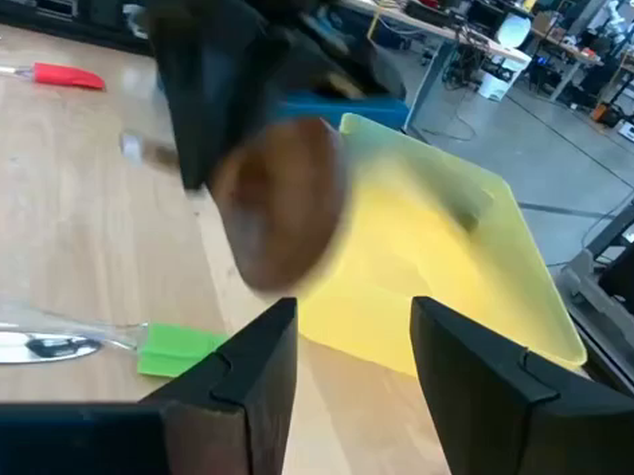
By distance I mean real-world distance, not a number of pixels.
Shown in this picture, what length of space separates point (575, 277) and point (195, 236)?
2.474m

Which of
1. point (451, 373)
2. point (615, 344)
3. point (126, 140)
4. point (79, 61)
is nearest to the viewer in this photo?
point (451, 373)

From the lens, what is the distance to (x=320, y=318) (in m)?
0.278

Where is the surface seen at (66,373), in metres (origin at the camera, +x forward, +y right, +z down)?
(0.214, -0.126, 0.069)

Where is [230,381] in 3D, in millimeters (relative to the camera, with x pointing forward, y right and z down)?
(63, -13, 21)

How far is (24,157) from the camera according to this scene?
31.9cm

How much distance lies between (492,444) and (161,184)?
335 millimetres

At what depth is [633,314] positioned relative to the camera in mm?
2091

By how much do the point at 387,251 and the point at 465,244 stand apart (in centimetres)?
10.9

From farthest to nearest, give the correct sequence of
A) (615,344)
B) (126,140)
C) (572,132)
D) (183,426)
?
(572,132)
(615,344)
(126,140)
(183,426)

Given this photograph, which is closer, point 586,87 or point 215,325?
point 215,325

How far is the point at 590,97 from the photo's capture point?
5293mm

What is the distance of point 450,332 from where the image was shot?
83 millimetres

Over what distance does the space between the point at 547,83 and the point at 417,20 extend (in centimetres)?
390.2

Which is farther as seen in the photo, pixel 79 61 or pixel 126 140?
pixel 79 61

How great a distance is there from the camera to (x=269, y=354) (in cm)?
7.2

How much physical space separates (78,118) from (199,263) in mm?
194

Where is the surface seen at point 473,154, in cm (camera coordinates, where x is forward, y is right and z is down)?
(337.3, 121.3, -64.1)

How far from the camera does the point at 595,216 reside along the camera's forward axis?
336.1 cm

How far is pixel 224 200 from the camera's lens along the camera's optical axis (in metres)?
0.190

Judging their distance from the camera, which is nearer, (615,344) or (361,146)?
(361,146)

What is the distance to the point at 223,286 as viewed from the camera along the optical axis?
0.974ft

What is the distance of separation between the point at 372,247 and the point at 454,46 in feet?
9.272
